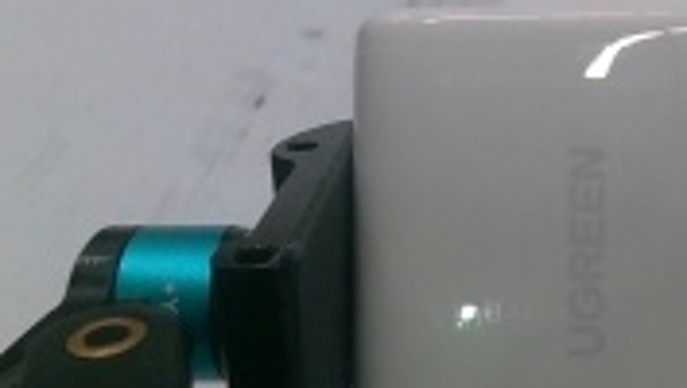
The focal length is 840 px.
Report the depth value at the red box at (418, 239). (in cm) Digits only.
Can't see any red box.
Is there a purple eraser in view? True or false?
False.
